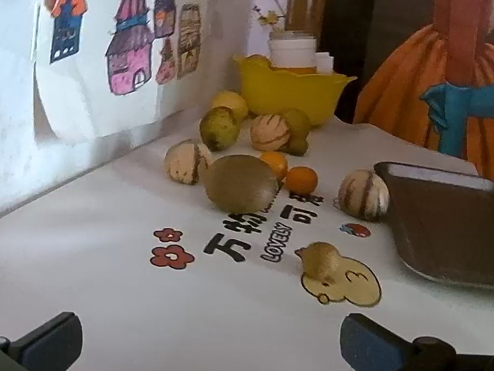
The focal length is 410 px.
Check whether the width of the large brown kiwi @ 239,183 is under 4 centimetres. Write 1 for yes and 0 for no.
0

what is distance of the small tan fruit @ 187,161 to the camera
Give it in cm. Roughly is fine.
39 centimetres

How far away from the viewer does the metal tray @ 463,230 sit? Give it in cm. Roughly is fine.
38 centimetres

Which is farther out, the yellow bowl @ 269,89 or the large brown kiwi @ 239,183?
the yellow bowl

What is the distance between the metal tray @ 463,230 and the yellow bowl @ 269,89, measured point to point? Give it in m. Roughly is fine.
0.37 metres

